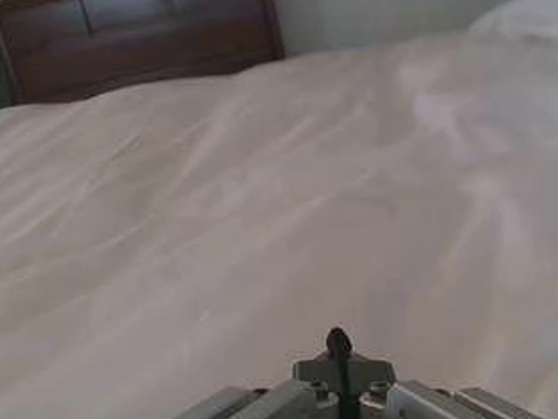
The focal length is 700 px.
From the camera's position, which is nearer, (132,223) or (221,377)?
(221,377)

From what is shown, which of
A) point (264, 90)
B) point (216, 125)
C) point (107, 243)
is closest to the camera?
point (107, 243)

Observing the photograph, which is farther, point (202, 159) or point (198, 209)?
point (202, 159)

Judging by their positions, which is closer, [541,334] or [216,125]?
[541,334]

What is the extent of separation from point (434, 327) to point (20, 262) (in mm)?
365

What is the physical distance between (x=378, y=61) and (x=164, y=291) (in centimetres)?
83.4

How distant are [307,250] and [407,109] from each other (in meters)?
0.37

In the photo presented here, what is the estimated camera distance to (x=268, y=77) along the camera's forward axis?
122.2 centimetres

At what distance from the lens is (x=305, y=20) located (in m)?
3.31

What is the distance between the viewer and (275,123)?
88.9cm

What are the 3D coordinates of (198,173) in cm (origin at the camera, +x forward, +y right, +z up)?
(75.9, -8.6, 3.8)

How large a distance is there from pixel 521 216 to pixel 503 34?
791 millimetres

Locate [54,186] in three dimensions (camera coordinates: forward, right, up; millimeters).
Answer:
(798, -253, 26)

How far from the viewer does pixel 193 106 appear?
3.743 ft

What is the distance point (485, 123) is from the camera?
674 millimetres

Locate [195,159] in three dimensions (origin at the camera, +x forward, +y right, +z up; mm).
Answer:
(821, -97, 58)

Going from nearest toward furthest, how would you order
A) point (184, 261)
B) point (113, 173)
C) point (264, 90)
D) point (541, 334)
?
1. point (541, 334)
2. point (184, 261)
3. point (113, 173)
4. point (264, 90)

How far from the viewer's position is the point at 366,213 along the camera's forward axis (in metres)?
0.55

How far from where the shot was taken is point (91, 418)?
0.37 meters

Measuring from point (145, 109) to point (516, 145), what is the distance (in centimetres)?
70.6

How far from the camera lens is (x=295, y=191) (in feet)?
2.06

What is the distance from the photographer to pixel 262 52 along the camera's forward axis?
288.6cm

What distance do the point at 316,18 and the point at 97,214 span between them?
2.80m
